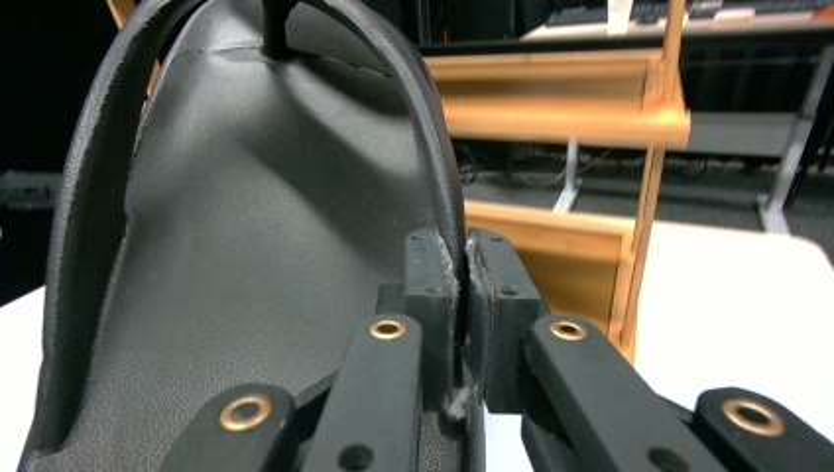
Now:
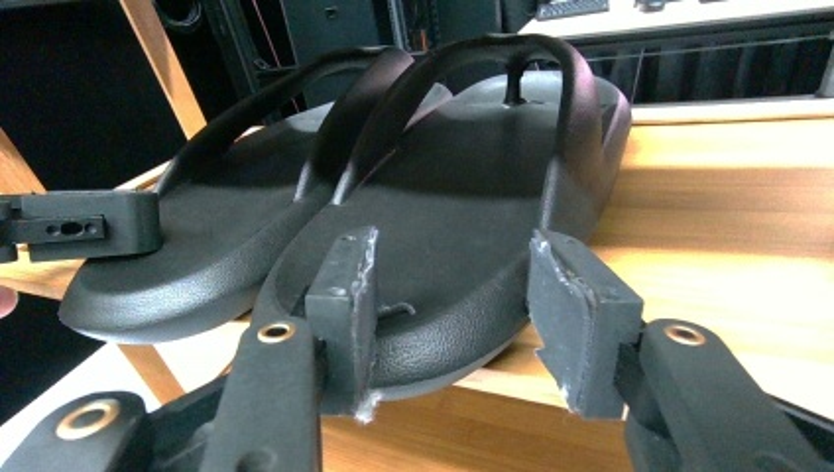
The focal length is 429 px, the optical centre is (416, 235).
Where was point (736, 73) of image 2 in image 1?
[736, 89]
